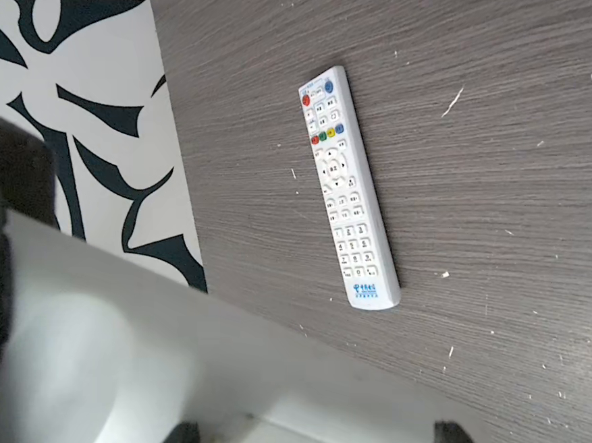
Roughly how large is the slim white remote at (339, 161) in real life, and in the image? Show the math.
Physical size ≈ 18.2 cm
Edge pixels: (318, 76), (377, 309)
Size in the image = √((377 − 318)² + (309 − 76)²) = 240 px
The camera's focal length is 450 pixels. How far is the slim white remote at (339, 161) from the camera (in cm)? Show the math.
Distance from the camera = focal length × physical size ÷ size in the image = 450 × 18.2 ÷ 240 = 34.1 cm
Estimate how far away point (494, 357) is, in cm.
31.5
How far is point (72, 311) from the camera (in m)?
0.085
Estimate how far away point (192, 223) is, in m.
0.716
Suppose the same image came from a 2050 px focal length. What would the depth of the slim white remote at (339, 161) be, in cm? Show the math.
Distance from the camera = focal length × physical size ÷ size in the image = 2050 × 18.2 ÷ 240 = 155.5 cm
